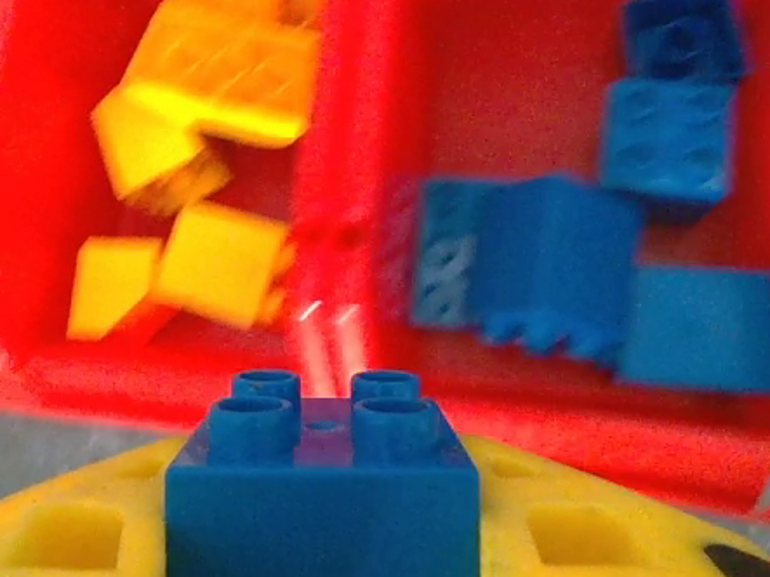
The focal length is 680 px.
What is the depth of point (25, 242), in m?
0.220
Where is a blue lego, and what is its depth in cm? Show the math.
Location: (322, 496)
Endpoints: (165, 504), (480, 504)
Span in pixels = 480 - 165 = 315 px
Actual span ~ 3.2 cm
Depth = focal length * actual span / span in pixels = 680 * 3.2 / 315 = 6.9 cm
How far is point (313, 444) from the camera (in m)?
0.078
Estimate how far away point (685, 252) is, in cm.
21.0
